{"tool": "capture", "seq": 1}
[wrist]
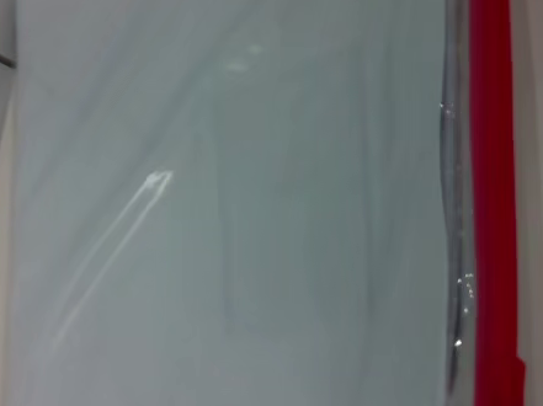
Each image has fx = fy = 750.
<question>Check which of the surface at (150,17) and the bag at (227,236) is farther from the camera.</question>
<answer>the surface at (150,17)</answer>
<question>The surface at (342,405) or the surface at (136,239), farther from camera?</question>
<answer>the surface at (136,239)</answer>
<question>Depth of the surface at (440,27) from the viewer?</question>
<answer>10.4 in</answer>
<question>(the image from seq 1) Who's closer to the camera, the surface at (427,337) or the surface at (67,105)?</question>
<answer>the surface at (427,337)</answer>
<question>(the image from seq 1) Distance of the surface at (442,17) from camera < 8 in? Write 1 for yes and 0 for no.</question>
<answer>0</answer>
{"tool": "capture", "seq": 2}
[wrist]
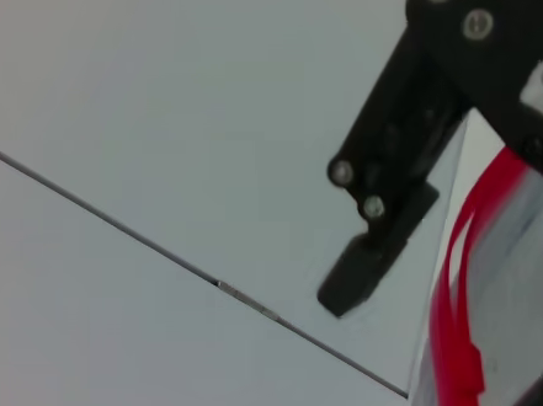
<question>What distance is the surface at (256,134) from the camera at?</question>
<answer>17.4 in</answer>
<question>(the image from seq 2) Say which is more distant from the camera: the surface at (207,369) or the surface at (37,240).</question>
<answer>the surface at (207,369)</answer>
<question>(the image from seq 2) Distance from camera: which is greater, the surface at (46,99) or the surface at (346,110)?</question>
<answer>the surface at (346,110)</answer>
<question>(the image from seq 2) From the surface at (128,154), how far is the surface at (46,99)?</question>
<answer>2.0 in</answer>
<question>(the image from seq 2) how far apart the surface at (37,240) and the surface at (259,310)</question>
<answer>5.4 in</answer>
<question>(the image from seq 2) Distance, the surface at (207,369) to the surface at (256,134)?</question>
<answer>5.5 in</answer>
